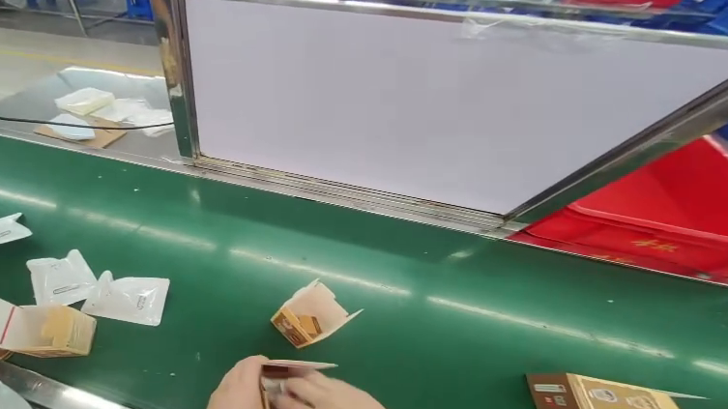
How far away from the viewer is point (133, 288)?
0.423 m

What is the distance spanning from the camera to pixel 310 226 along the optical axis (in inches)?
33.82

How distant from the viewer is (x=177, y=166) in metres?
0.736

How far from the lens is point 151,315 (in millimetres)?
414

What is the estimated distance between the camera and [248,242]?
0.894m

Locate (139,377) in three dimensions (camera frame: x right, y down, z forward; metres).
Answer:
(-0.318, 0.354, 0.355)

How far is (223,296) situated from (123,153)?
63.2cm

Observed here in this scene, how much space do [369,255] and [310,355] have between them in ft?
1.718

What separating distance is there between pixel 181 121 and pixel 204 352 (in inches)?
24.48

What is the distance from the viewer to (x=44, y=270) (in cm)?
38.3

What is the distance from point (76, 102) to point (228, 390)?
1.205m

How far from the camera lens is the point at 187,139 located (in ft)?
2.148

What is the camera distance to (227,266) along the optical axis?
0.550 m

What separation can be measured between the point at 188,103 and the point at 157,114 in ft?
1.432

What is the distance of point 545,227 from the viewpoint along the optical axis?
35.33 inches

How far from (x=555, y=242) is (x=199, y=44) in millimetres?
979

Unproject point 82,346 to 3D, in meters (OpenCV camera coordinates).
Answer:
(-0.392, 0.283, 0.318)

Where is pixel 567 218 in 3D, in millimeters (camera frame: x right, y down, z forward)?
(388, 45, 864)
